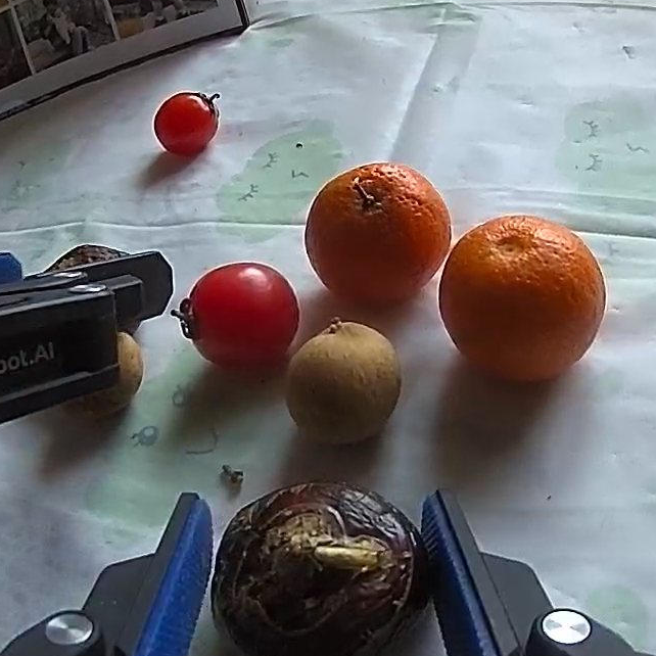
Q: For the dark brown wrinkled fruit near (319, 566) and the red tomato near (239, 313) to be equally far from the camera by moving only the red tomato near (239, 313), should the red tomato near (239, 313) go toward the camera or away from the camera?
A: Toward the camera.
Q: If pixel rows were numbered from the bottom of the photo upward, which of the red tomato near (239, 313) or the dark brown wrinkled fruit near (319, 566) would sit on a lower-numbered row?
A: The dark brown wrinkled fruit.
